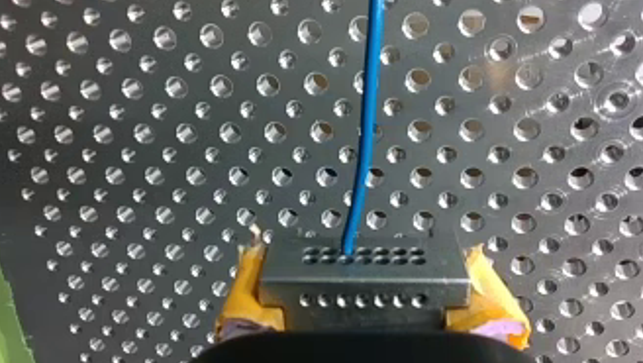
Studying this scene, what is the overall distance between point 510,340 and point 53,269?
26.7cm

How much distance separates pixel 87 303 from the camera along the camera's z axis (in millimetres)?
316

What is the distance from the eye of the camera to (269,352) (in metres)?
0.079

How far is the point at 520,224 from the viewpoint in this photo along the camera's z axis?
23.9 centimetres

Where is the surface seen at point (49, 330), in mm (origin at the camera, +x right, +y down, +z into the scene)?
(-148, 82, 333)

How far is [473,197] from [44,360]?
0.262 meters

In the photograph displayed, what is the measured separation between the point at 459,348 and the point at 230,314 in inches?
1.98

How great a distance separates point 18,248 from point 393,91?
21.3 centimetres

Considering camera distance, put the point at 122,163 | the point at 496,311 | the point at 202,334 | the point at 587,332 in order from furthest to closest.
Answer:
the point at 202,334 → the point at 122,163 → the point at 587,332 → the point at 496,311

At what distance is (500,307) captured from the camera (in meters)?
0.112

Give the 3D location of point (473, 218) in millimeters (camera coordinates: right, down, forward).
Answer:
(63, 16, 243)

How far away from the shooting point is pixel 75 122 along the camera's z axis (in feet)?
0.884

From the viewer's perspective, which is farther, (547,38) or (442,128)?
(442,128)

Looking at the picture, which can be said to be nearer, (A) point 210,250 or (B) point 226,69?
(B) point 226,69

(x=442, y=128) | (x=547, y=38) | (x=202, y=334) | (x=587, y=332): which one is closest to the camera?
(x=547, y=38)

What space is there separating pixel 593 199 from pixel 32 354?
1.014 ft

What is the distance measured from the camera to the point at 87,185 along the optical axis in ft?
0.929

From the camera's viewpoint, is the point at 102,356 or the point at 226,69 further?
the point at 102,356

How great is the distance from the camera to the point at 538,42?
20.5 cm

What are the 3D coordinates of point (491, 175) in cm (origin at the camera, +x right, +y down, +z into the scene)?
(6.7, -0.2, 23.1)

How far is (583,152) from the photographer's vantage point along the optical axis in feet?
0.714

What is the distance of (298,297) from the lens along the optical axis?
0.116 meters
